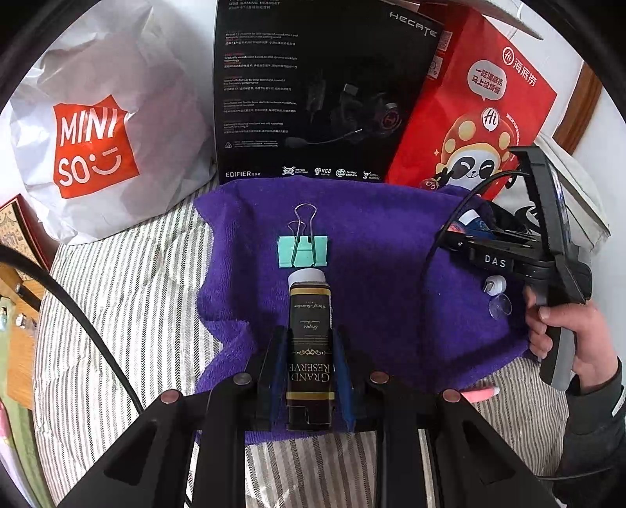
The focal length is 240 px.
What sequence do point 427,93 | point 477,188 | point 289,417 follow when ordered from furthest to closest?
point 477,188 → point 427,93 → point 289,417

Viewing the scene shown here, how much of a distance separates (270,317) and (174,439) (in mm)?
130

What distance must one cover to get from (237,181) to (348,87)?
143 millimetres

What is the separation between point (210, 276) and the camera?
159mm

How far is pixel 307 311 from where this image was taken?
0.403 feet

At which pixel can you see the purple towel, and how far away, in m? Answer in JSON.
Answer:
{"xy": [391, 274], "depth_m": 0.219}

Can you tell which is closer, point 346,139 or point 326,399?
point 326,399

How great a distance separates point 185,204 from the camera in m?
0.234

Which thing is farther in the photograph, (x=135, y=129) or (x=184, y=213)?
(x=184, y=213)

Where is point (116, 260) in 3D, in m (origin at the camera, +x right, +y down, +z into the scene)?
(-0.194, -0.011, 0.185)

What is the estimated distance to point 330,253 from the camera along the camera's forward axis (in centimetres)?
22.0

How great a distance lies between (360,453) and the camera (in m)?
0.136

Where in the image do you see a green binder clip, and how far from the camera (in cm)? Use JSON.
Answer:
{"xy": [303, 250], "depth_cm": 20.0}

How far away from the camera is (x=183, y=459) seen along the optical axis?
0.048 meters

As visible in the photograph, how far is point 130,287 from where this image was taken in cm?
17.6

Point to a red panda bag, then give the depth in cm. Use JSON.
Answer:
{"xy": [470, 110], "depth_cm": 18.3}

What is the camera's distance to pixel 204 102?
168 millimetres

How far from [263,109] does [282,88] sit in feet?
0.089

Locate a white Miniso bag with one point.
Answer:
(106, 129)

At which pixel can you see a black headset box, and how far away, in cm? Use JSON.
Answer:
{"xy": [313, 90], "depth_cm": 17.7}

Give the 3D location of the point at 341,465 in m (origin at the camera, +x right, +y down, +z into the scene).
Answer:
(0.023, 0.139, 0.130)

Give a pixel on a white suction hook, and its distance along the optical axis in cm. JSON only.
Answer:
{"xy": [495, 293], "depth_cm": 21.7}

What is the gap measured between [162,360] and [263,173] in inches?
8.43
